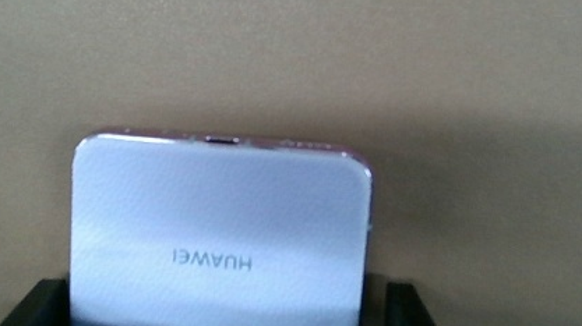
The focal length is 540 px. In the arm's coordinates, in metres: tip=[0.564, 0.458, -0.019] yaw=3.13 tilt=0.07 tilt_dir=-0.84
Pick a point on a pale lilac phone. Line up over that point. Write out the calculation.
Pale lilac phone: pixel (218, 279)
Spot straight below the gripper: (231, 295)
Error right in the picture ≈ 0.000 m
Error up in the picture ≈ 0.017 m
Picture right, in the arm's axes = (cos(yaw), sin(yaw)) = (cos(3.13), sin(3.13)) = (-1.000, 0.012)
Picture up, in the arm's axes = (-sin(yaw), cos(yaw)) = (-0.012, -1.000)
Move = error right × picture right + error up × picture up = 0.000 × (-1.000, 0.012) + 0.017 × (-0.012, -1.000) = (0.000, -0.017) m
New position = tip + move = (0.564, 0.458) + (0.000, -0.017) = (0.564, 0.441) m
Distance to move = √(0.000² + (-0.017)²) = 0.017 m
Lined up to begin with (within 0.02 m)? 0.017 < 0.02, so yes
